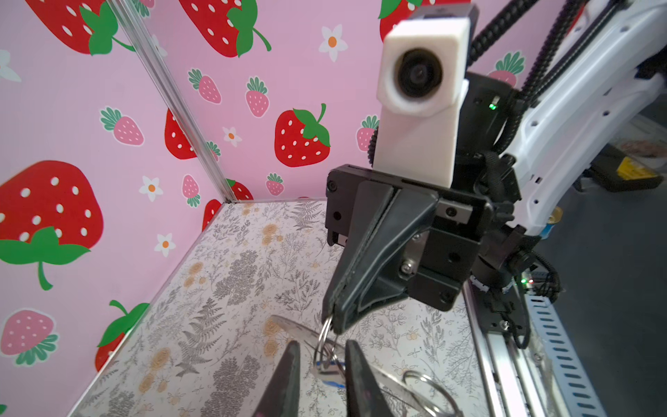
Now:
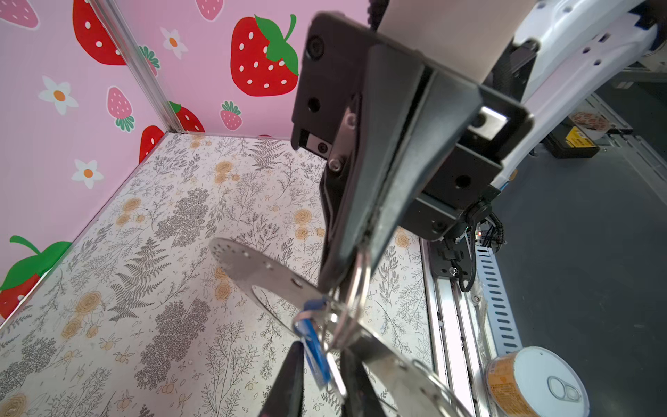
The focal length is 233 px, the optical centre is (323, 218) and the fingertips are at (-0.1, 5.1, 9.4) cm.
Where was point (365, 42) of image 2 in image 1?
[358, 180]
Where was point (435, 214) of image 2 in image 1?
[439, 286]
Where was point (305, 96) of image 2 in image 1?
[331, 211]
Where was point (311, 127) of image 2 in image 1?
[338, 230]
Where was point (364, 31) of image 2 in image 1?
[358, 174]
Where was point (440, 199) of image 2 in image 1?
[440, 272]
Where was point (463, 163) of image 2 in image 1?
[449, 243]
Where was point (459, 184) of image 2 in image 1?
[452, 259]
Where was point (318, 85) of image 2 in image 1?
[338, 204]
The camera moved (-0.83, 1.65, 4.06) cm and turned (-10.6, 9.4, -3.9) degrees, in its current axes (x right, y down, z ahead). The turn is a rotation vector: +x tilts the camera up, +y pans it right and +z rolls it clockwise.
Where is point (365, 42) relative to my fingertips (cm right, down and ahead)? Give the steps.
Match in image 1: (358, 180)
Lens distortion: small, but non-square pixels can throw off triangulation
Depth by eye ~ 8.9 cm
Right of the camera ~ 1.6 cm
Down from the camera ~ -6.3 cm
From the fingertips = (right, down, depth) - fingertips = (1.6, -6.3, 8.9) - (-0.1, 5.1, 9.4) = (1.7, -11.4, -0.5) cm
Between the fingers? no
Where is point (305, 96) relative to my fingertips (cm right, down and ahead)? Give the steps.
Match in image 1: (331, 211)
Lens distortion: small, but non-square pixels can throw off triangulation
Depth by eye ~ 11.2 cm
Right of the camera ~ -0.9 cm
Down from the camera ~ -5.5 cm
From the fingertips = (right, down, depth) - fingertips = (-0.9, -5.5, 11.2) - (-0.1, 5.1, 9.4) = (-0.8, -10.6, 1.8) cm
Between the fingers? no
